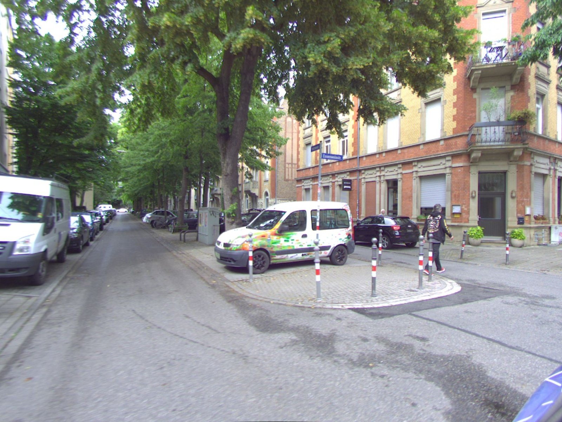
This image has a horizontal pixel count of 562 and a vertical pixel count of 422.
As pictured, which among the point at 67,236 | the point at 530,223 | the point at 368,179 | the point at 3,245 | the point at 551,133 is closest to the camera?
the point at 3,245

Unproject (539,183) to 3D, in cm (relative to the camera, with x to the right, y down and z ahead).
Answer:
(1257, -130, 1710)

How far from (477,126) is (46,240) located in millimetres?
17367

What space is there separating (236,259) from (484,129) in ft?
47.0

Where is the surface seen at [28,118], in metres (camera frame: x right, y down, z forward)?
(-18.83, -6.61, 25.65)

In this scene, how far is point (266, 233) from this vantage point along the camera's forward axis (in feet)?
28.2

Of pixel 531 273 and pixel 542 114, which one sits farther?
pixel 542 114

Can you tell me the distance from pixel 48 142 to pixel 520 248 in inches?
1293

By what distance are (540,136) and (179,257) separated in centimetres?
1718

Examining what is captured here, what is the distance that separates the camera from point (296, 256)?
908cm

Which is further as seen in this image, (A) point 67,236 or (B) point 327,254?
(A) point 67,236

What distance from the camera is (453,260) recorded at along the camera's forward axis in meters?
12.1

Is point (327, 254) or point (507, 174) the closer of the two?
point (327, 254)

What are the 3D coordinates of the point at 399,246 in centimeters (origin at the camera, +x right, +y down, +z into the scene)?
(559, 162, 1660)

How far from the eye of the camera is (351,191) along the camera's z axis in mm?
24521

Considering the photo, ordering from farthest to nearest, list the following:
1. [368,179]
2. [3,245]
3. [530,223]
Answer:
1. [368,179]
2. [530,223]
3. [3,245]

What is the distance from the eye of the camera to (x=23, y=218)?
23.9ft

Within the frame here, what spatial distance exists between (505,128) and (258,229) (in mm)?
12698

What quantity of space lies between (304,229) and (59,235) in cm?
658

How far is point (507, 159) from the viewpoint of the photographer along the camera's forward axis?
16.1m

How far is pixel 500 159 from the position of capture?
635 inches

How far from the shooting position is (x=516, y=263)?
36.8ft

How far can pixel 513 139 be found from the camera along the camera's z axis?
15308mm
